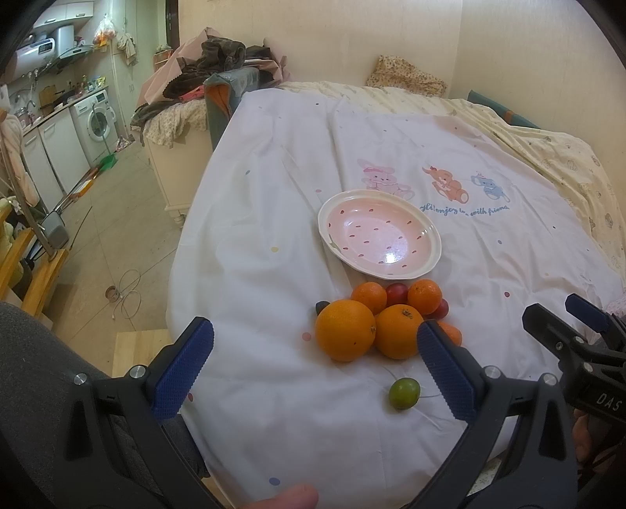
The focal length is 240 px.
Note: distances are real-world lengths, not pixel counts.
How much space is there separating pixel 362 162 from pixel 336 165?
0.074m

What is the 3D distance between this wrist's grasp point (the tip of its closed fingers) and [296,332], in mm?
128

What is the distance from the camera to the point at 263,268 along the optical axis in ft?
0.943

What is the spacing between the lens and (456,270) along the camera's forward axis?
32.5 centimetres

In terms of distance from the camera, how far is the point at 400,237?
38.3 cm

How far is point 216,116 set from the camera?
49.5cm

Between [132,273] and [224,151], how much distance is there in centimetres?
81.6

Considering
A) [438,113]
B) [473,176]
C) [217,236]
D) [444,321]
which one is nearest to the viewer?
[444,321]

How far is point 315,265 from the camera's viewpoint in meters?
0.310

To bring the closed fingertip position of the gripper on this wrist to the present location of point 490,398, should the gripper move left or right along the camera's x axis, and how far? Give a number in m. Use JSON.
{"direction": "right", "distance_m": 0.053}

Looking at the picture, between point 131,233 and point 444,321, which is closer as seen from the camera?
point 444,321

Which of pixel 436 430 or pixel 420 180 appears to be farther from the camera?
pixel 420 180

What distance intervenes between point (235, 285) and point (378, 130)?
2.162 feet

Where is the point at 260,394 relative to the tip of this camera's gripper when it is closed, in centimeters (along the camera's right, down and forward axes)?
(-5.0, 9.9, 6.3)

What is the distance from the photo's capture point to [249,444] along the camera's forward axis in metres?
0.162

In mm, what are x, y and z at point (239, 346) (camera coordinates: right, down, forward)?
(-76, 96, 223)

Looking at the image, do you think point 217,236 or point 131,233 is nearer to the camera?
point 217,236

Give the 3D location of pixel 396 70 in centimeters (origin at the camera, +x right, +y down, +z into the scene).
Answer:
(57.4, -127.2, 127.0)

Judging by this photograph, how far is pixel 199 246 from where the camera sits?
0.334m

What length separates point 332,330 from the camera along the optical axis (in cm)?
21.5

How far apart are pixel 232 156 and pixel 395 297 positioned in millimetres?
397

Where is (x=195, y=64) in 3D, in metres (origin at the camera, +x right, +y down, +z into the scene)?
(-0.447, -0.705, 0.618)

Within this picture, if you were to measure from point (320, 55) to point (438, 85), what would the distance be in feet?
3.045

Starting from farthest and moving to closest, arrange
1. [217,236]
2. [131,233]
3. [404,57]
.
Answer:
[404,57]
[131,233]
[217,236]

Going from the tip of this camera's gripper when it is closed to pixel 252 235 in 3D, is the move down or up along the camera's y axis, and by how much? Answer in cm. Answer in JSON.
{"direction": "up", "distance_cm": 5.7}

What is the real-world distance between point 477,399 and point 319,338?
0.183 m

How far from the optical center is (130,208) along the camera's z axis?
1.164 metres
